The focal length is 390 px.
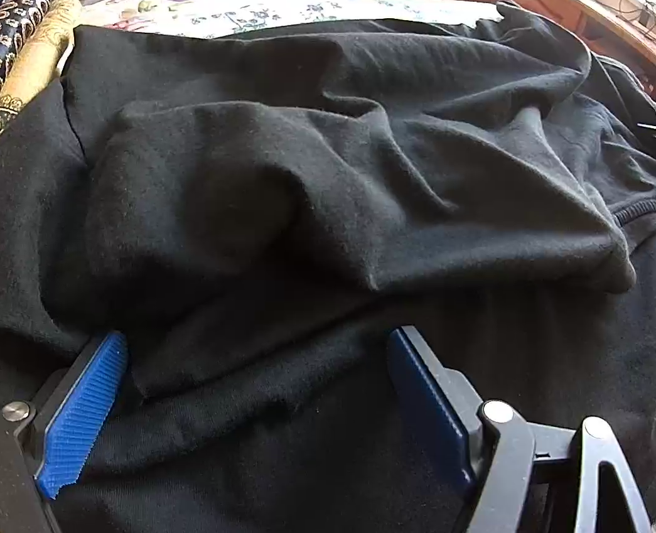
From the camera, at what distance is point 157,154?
11.0 cm

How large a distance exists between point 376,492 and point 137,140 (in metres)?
0.130

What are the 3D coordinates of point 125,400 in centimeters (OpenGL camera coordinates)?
(-5.6, -4.0, -9.6)

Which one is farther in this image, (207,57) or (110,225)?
(207,57)

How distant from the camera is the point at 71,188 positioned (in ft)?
0.348

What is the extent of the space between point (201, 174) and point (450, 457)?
9.9 centimetres

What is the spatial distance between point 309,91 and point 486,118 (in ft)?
0.332

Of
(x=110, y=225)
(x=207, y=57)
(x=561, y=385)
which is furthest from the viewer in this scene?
(x=207, y=57)

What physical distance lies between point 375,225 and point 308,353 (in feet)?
0.153

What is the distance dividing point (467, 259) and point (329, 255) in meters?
0.051

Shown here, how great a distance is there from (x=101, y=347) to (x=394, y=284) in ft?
0.295

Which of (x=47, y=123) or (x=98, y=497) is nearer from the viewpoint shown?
(x=98, y=497)

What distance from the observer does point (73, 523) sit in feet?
0.230

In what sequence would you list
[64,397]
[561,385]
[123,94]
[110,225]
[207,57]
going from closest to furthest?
[64,397] → [110,225] → [561,385] → [123,94] → [207,57]

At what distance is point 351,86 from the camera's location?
180mm

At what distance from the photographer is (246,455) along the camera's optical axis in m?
0.098

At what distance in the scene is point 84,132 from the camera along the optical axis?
0.123 metres

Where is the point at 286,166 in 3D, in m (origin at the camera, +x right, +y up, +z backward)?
(-0.011, 0.027, -0.104)

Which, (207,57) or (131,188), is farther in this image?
(207,57)

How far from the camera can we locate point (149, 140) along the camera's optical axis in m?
0.112

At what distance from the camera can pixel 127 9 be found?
2.747 feet

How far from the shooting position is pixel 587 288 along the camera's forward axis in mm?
139

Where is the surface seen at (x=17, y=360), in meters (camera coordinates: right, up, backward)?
(-0.081, -0.028, -0.078)
